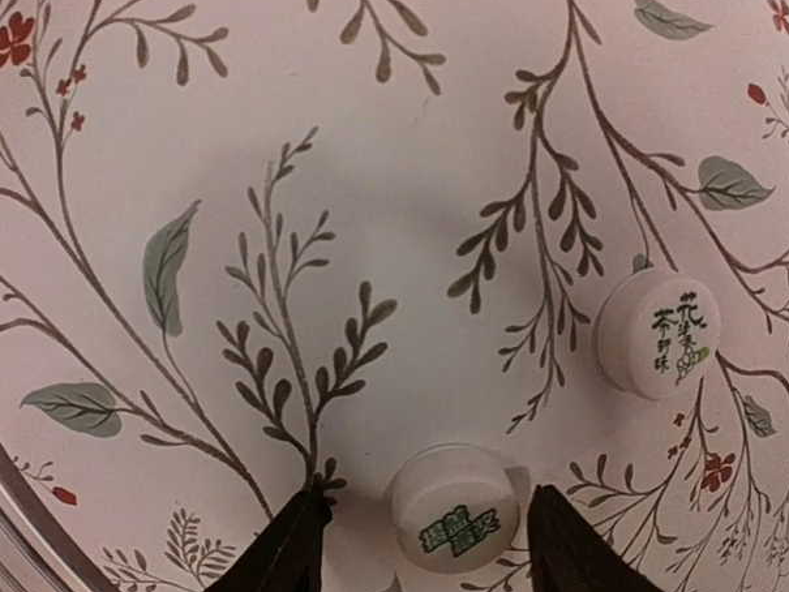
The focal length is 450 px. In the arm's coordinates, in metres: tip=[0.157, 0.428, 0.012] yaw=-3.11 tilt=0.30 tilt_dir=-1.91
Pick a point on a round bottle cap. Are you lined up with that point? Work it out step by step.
Round bottle cap: at (453, 498)
Spot straight below the gripper: (425, 508)
Error right in the image: about 0.005 m
Error up in the image: about 0.007 m
Image right, in the arm's axes = (cos(yaw), sin(yaw)) = (cos(-3.11), sin(-3.11)) = (-1.000, -0.032)
Image up, in the arm's axes = (-sin(yaw), cos(yaw)) = (0.032, -1.000)
Move = error right * image right + error up * image up = 0.005 * (-1.000, -0.032) + 0.007 * (0.032, -1.000) = (-0.005, -0.007) m
Goal = tip + move = (0.157, 0.428) + (-0.005, -0.007) = (0.152, 0.421) m
Length of the move = sqrt((-0.005)^2 + (-0.007)^2) = 0.009 m
Lined up (within 0.02 m)? 0.009 < 0.02, so yes
